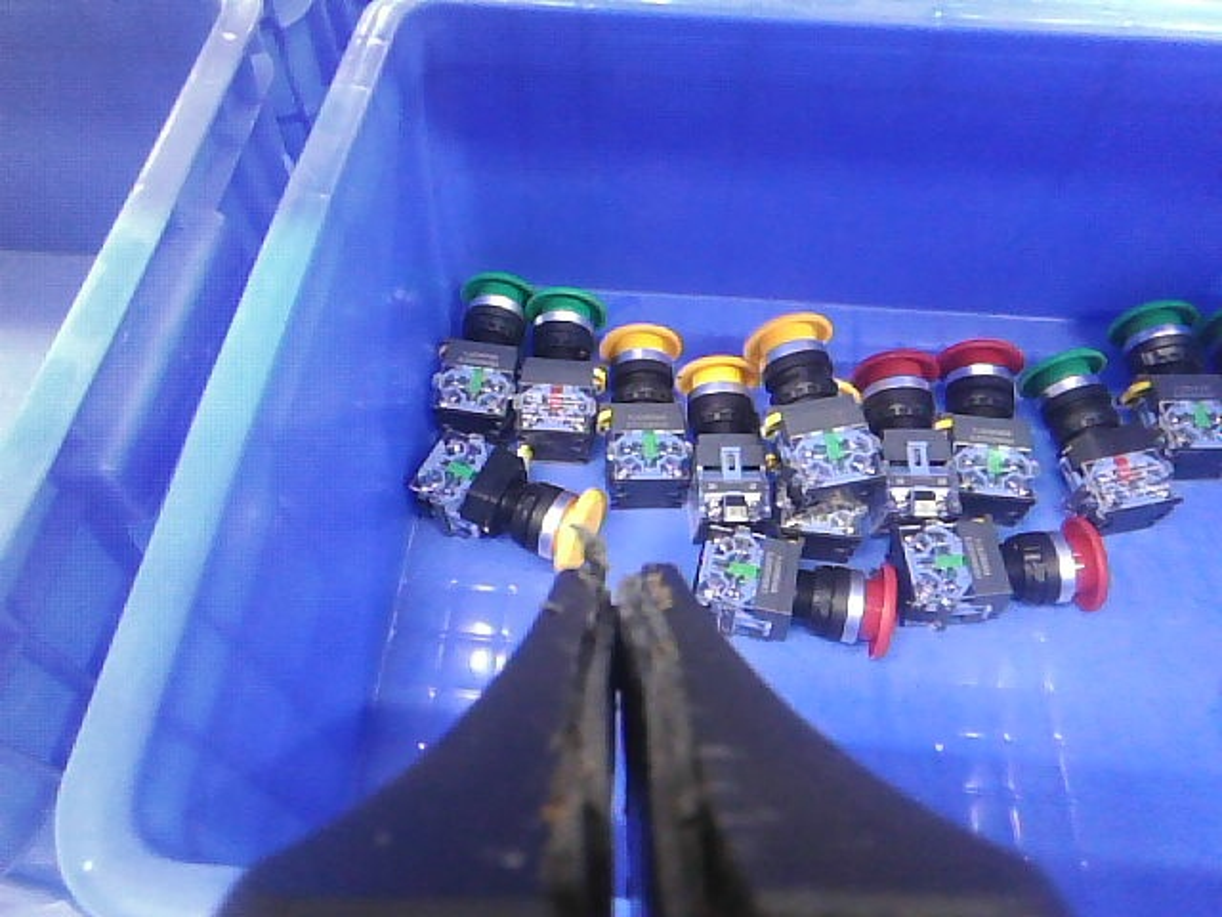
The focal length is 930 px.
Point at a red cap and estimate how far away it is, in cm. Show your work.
Pixel: (905, 362)
Edge pixels: (855, 373), (936, 361)
Span in the image = sqrt((936 - 855)**2 + (373 - 361)**2) = 82 px
Physical span ~ 3.5 cm
Distance from the camera = focal length * physical span / span in the image = 930 * 3.5 / 82 = 39.7 cm
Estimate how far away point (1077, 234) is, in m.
0.423
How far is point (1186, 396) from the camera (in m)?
0.412
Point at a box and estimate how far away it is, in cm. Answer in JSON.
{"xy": [961, 172], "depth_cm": 40.0}
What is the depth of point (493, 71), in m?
0.376
